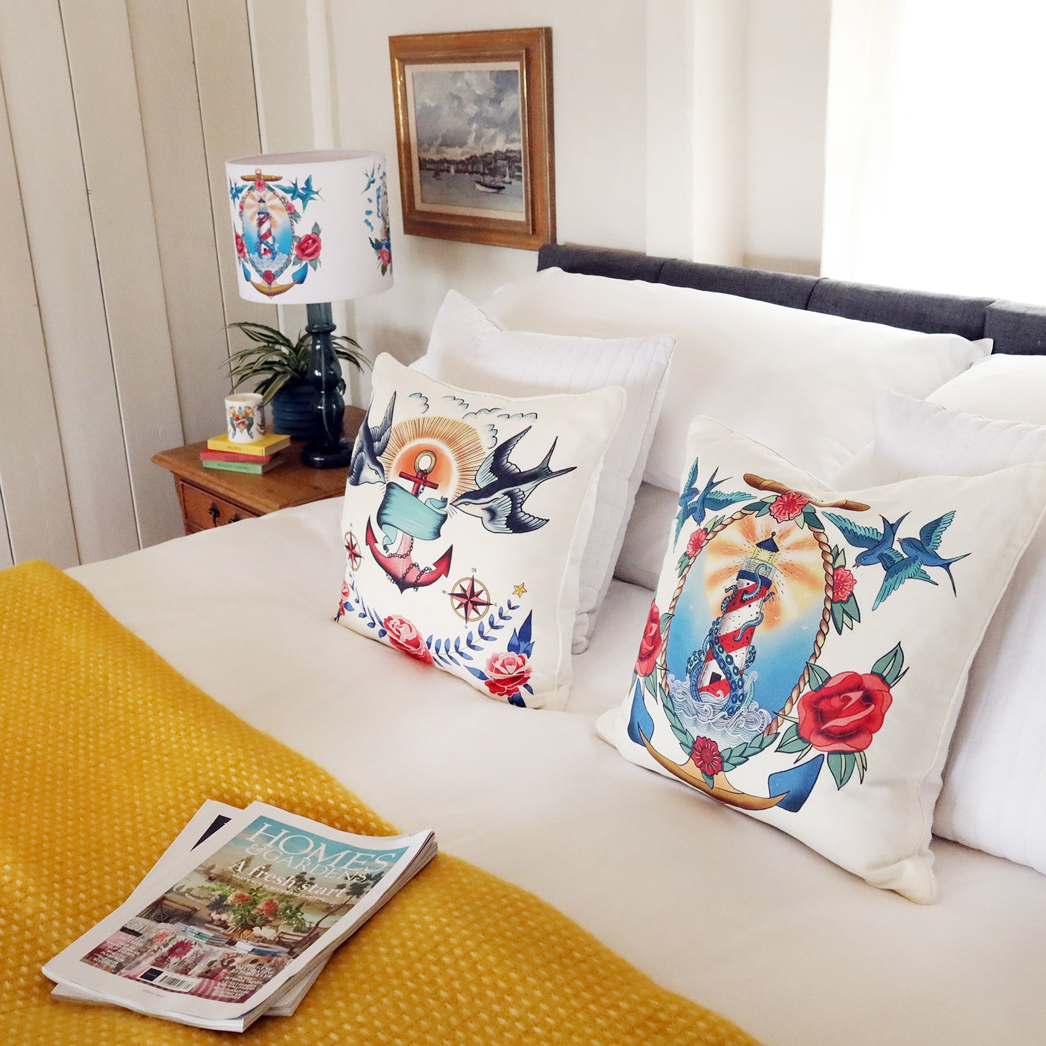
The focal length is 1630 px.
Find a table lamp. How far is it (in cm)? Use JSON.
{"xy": [313, 256], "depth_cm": 249.3}
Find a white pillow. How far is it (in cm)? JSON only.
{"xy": [747, 361], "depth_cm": 201.1}
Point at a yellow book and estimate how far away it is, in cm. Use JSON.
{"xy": [250, 447], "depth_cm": 266.6}
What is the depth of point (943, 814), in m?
1.609
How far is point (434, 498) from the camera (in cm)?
188.8
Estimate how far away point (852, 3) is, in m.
2.156
